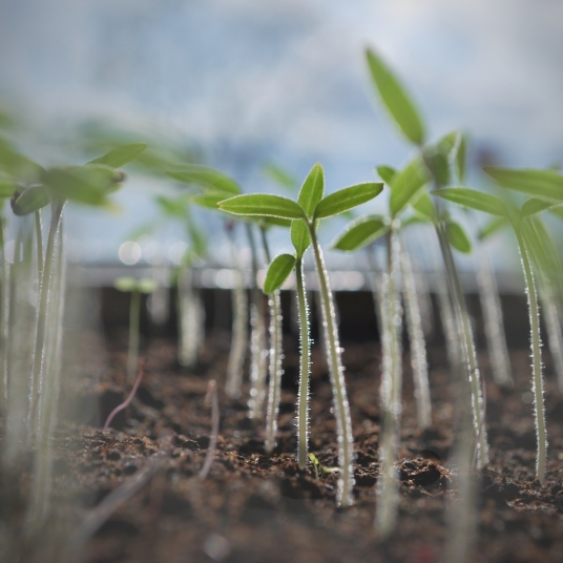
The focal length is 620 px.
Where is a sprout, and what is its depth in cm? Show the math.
Position in the image: (134, 314)
Endpoints: (131, 378), (136, 279)
Apparent span = √((136 - 131)² + (378 - 279)²) = 99 px
Physical span ≈ 2.8 cm
Distance = focal length · physical span / apparent span = 620 · 2.8 / 99 = 17.5 cm
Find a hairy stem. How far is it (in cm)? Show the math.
Position in the image: (391, 390)
Endpoints: (384, 535), (394, 223)
Apparent span = √((394 - 384)² + (535 - 223)²) = 312 px
Physical span ≈ 5.1 cm
Distance = focal length · physical span / apparent span = 620 · 5.1 / 312 = 10.1 cm
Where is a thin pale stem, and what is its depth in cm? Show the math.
Position in the image: (336, 378)
Endpoints: (313, 225), (351, 502)
Apparent span = √((351 - 313)² + (502 - 225)²) = 280 px
Physical span ≈ 4.5 cm
Distance = focal length · physical span / apparent span = 620 · 4.5 / 280 = 10.0 cm
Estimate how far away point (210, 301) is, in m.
0.25
